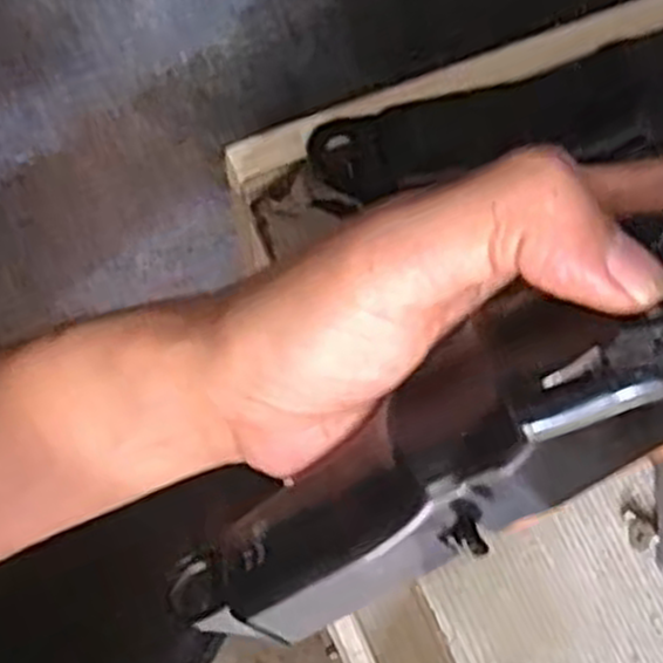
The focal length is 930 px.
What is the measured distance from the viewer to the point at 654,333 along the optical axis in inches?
7.25

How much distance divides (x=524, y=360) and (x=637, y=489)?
85 mm

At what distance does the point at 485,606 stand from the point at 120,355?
0.123 metres

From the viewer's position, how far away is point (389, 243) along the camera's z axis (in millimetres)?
191

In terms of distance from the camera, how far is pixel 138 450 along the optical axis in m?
0.271

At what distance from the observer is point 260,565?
0.245m

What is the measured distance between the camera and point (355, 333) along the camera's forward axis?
200mm

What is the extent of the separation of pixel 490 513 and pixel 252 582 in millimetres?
70

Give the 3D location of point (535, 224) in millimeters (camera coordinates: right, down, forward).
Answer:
(39, -19, 183)

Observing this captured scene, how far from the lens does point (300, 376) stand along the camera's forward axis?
0.688ft

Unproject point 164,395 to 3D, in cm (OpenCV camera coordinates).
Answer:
(-4.4, 1.8, 24.5)

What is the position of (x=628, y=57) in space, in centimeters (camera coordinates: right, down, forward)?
(8.8, -7.8, 28.9)

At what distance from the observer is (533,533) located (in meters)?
0.260

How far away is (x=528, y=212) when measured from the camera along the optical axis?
0.600ft

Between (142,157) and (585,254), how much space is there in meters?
0.354

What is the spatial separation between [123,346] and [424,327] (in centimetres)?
9.2

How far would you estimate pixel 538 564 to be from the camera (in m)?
0.257

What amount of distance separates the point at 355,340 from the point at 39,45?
0.278m
